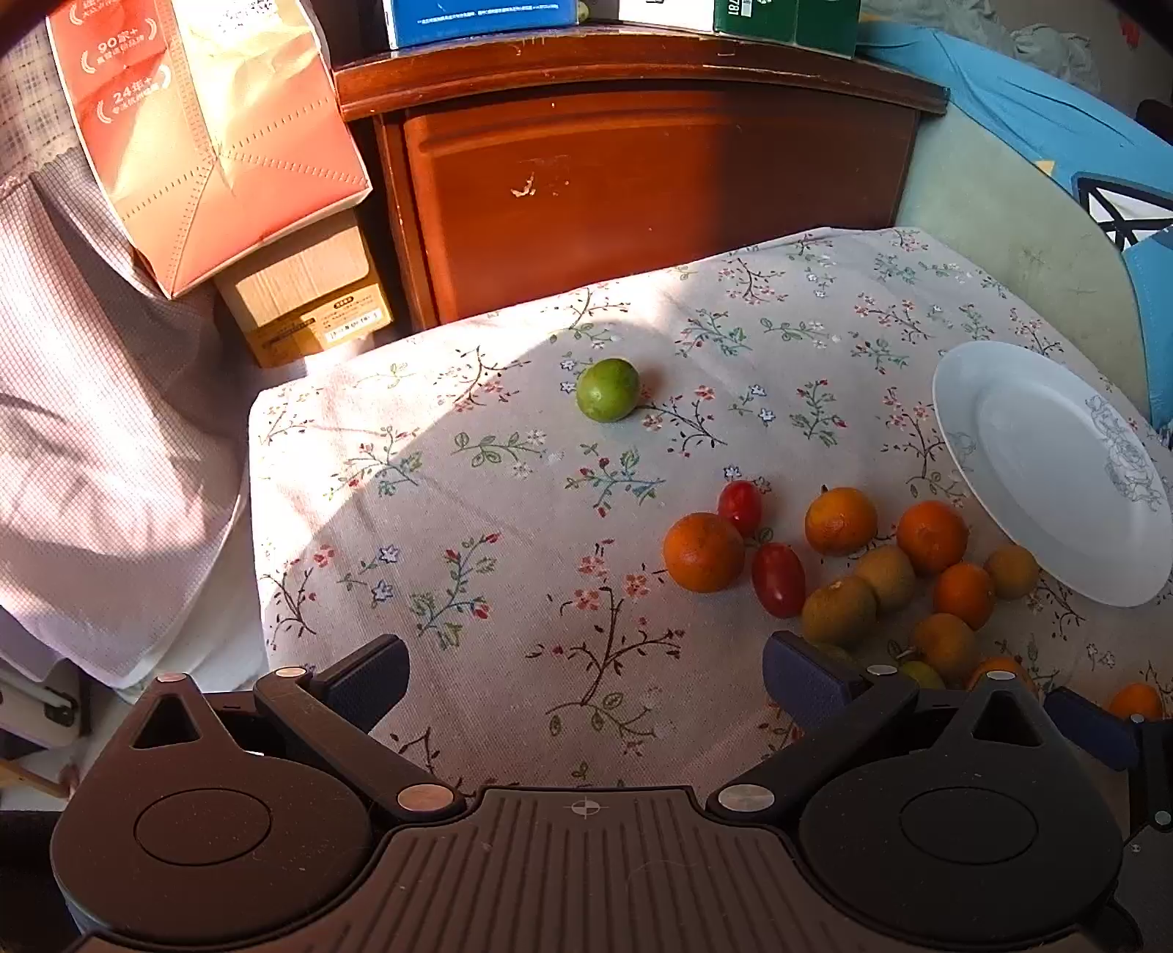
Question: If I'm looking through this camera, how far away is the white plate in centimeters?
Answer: 24.9 cm

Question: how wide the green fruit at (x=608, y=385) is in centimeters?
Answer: 3.0 cm

